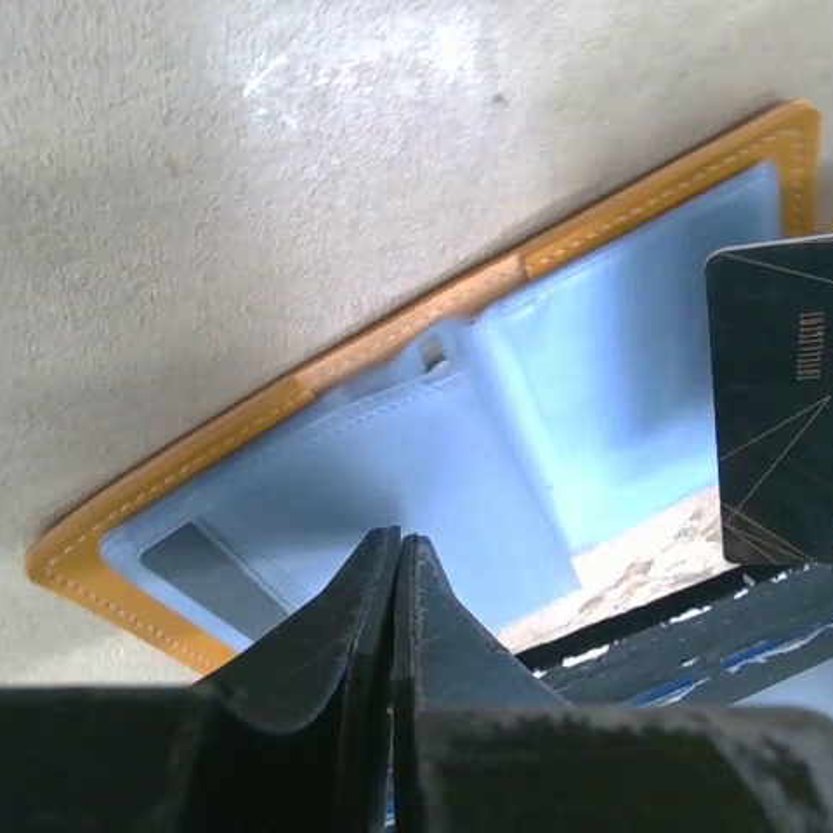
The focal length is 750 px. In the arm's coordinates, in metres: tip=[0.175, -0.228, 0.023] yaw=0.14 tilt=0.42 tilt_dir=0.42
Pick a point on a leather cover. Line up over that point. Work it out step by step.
Leather cover: at (773, 139)
Going straight down, the gripper lands at: (381, 507)
Error right in the image ≈ 0.074 m
Error up in the image ≈ 0.068 m
Image right, in the arm's axes = (cos(yaw), sin(yaw)) = (cos(0.14), sin(0.14)) = (0.990, 0.140)
Image up, in the arm's axes = (-sin(yaw), cos(yaw)) = (-0.140, 0.990)
Move = error right × image right + error up × image up = 0.074 × (0.990, 0.140) + 0.068 × (-0.140, 0.990) = (0.064, 0.078) m
Target = tip + move = (0.175, -0.228) + (0.064, 0.078) = (0.239, -0.150) m
Length of the move = √(0.064² + 0.078²) = 0.101 m
Lined up before moving (within 0.02 m)? 0.101 ≥ 0.02, so no
